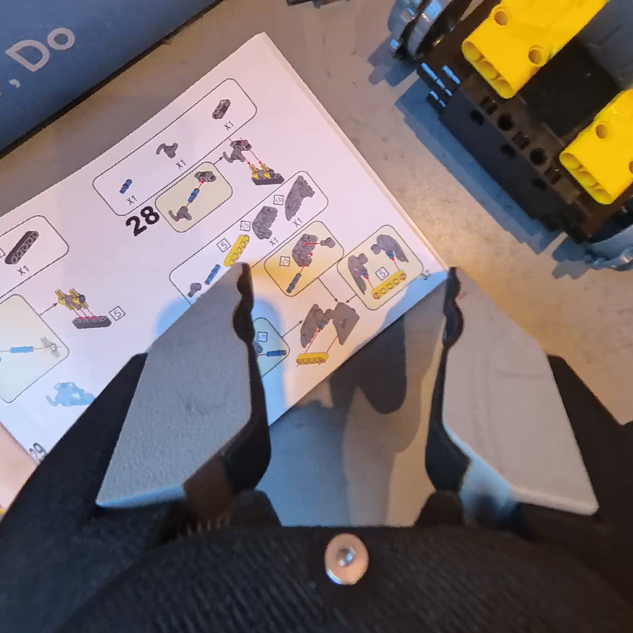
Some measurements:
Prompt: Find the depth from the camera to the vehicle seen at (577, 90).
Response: ~11.3 cm

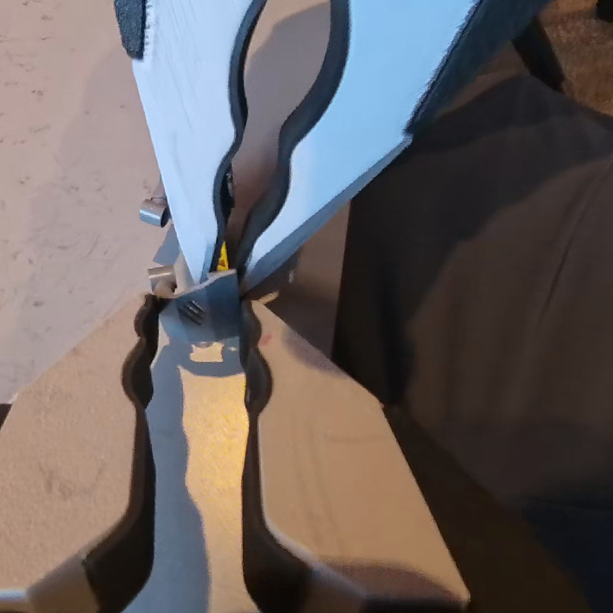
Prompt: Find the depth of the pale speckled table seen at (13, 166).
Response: ~19.8 cm

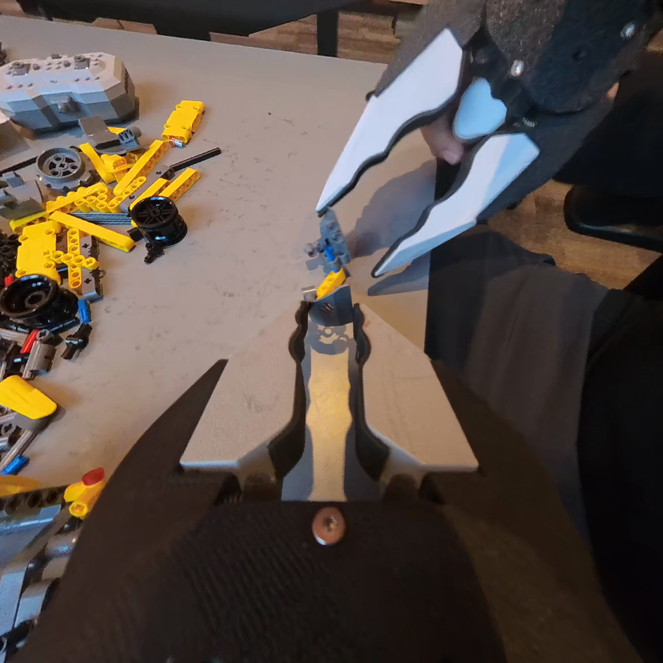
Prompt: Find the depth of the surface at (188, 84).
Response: ~30.4 cm

